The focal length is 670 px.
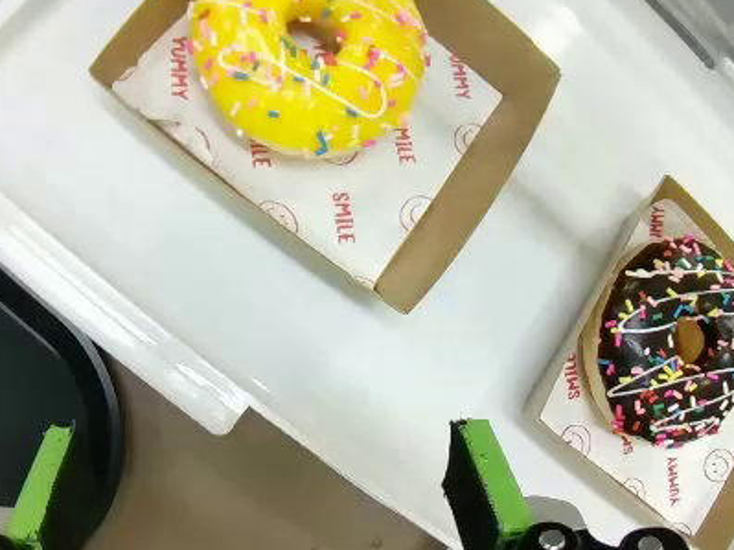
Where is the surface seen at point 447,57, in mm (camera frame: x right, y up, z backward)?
(37, 95, -281)

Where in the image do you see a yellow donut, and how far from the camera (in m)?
[308, 45], 0.247 m

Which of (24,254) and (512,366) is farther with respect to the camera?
(512,366)

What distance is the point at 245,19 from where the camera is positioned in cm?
21.9

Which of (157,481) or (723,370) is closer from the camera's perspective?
(157,481)

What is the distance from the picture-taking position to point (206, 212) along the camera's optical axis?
9.64 inches

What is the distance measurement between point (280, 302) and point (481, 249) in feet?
0.289

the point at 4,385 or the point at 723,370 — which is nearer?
the point at 4,385

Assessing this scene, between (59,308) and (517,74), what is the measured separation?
0.207m

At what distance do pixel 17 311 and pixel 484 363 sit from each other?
187mm

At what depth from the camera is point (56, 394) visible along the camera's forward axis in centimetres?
22.7

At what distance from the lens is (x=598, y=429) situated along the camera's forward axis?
10.94 inches

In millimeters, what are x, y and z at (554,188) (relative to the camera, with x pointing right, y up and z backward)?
(86, 38, -293)

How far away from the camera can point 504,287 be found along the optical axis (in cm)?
28.1

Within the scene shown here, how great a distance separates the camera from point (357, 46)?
23.7cm

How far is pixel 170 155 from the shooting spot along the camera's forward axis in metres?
0.240

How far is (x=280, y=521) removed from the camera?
248 millimetres

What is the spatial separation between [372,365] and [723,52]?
0.253m
